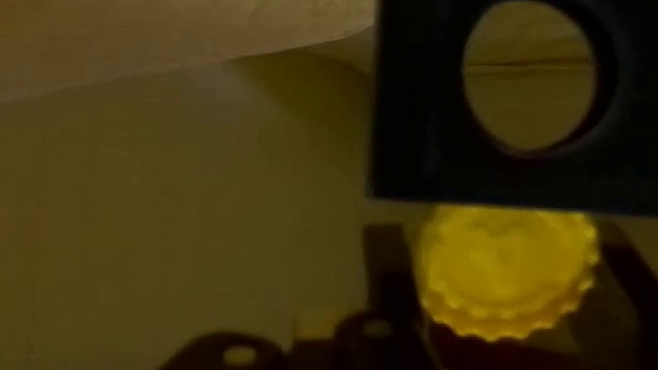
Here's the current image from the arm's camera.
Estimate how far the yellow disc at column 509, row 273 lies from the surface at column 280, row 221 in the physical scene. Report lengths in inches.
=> 62.3 in
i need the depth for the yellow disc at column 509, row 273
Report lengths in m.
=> 0.153 m
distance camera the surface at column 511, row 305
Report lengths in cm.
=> 15.3 cm
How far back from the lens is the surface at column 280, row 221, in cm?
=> 173.1 cm
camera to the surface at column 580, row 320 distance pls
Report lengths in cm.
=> 16.4 cm
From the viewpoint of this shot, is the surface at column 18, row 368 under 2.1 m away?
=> yes
